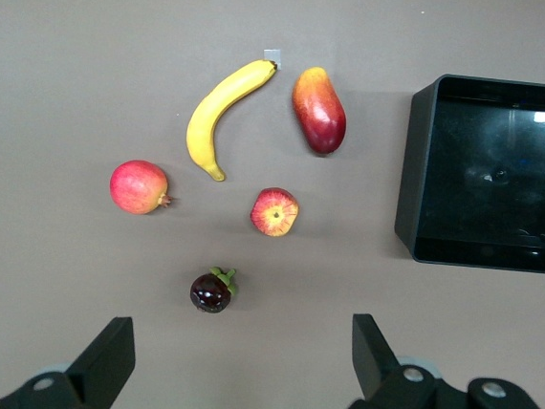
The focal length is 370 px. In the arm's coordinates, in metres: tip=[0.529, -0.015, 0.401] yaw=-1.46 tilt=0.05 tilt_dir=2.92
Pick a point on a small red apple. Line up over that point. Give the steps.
Small red apple: pixel (275, 210)
Where the gripper would land: (265, 193)
Gap right in the picture ≈ 0.014 m
Gap up in the picture ≈ -0.023 m
Picture right, in the arm's axes = (cos(yaw), sin(yaw)) = (cos(-1.46), sin(-1.46)) = (0.111, -0.994)
Picture up, in the arm's axes = (-sin(yaw), cos(yaw)) = (0.994, 0.111)
Move = gap right × picture right + gap up × picture up = 0.014 × (0.111, -0.994) + (-0.023) × (0.994, 0.111) = (-0.021, -0.016) m
New position = tip + move = (0.529, -0.015) + (-0.021, -0.016) = (0.508, -0.031) m
Distance to move = √((-0.021)² + (-0.016)²) = 0.026 m
Lined up already (within 0.02 m)? 0.026 ≥ 0.02, so no
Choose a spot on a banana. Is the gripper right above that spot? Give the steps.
Banana: pixel (253, 75)
Where the gripper would land: (265, 193)
Gap right in the picture ≈ -0.013 m
Gap up in the picture ≈ 0.164 m
Picture right, in the arm's axes = (cos(yaw), sin(yaw)) = (cos(-1.46), sin(-1.46)) = (0.111, -0.994)
Picture up, in the arm's axes = (-sin(yaw), cos(yaw)) = (0.994, 0.111)
Move = gap right × picture right + gap up × picture up = -0.013 × (0.111, -0.994) + 0.164 × (0.994, 0.111) = (0.162, 0.031) m
New position = tip + move = (0.529, -0.015) + (0.162, 0.031) = (0.691, 0.016) m
Distance to move = √(0.162² + 0.031²) = 0.165 m
Lined up (within 0.02 m)? 0.165 ≥ 0.02, so no
